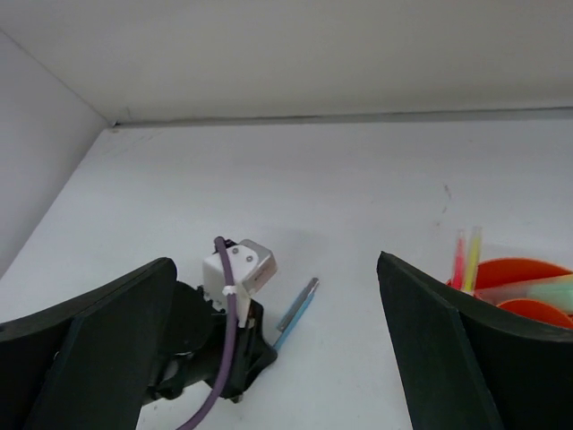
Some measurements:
- depth of point x=363, y=55: 49.8 cm
- the knife at x=297, y=314 → the pot at x=528, y=273 length: 25.5 cm
- the pot at x=528, y=273 observed depth: 29.9 cm
- far object the pale green marker at x=537, y=291 vs the knife at x=297, y=314: The knife
- larger camera distance point x=491, y=24 or point x=310, y=96: Point x=310, y=96
- viewer distance to point x=35, y=136: 80.9 cm
- measured depth of point x=480, y=54: 43.9 cm
